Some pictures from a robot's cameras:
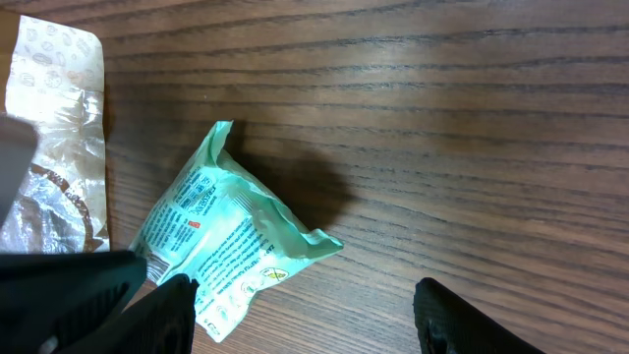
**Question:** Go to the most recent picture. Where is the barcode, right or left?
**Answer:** left

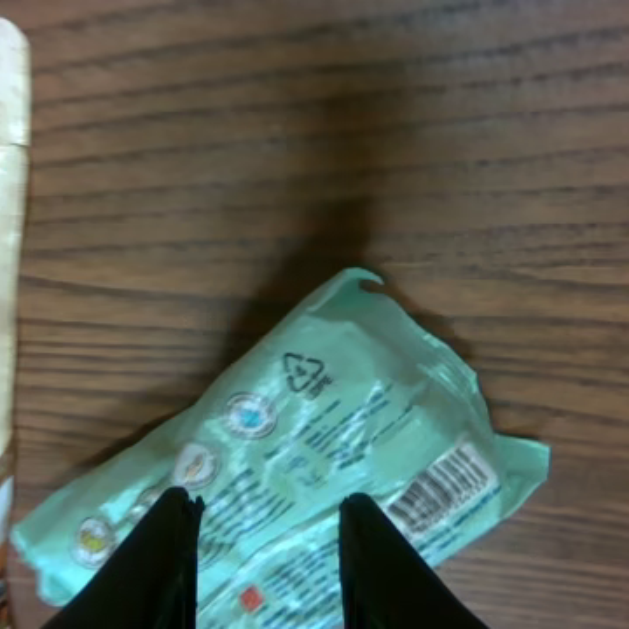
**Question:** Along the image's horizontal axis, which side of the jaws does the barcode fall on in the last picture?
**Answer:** right

